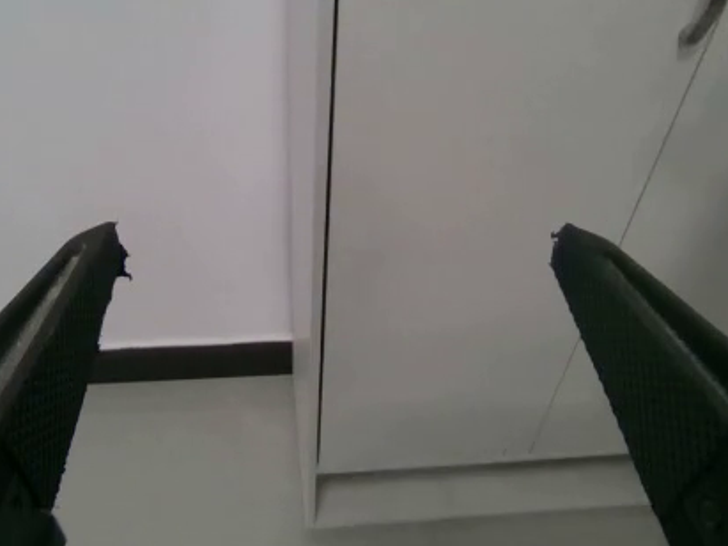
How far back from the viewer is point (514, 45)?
1.144 ft

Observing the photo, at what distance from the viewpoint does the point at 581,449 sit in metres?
0.66

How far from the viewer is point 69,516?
0.66 meters

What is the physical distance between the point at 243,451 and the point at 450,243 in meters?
0.46

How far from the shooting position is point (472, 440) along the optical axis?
612 mm

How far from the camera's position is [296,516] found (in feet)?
2.29

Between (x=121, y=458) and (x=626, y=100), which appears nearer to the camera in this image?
(x=626, y=100)

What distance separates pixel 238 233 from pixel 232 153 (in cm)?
10.6

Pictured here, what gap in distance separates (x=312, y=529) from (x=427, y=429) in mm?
226

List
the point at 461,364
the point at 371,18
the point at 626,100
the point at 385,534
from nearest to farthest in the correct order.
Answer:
the point at 371,18 < the point at 626,100 < the point at 461,364 < the point at 385,534

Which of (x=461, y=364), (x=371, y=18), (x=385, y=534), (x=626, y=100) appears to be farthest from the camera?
(x=385, y=534)

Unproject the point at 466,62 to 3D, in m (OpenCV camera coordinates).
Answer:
(0.060, -0.125, 0.349)

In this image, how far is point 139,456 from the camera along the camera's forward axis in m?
0.72

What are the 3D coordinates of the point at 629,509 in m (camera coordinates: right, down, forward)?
(0.333, 0.300, 0.772)

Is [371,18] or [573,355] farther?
[573,355]

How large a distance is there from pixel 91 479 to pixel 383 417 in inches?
16.08

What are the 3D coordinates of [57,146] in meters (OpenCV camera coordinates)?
(-0.332, -0.138, 0.584)

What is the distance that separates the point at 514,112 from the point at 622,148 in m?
0.09

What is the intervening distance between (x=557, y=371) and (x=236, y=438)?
16.57 inches

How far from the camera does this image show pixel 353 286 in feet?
1.45

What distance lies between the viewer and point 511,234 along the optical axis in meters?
0.44

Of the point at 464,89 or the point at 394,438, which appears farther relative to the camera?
the point at 394,438

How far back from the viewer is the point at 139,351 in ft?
2.51
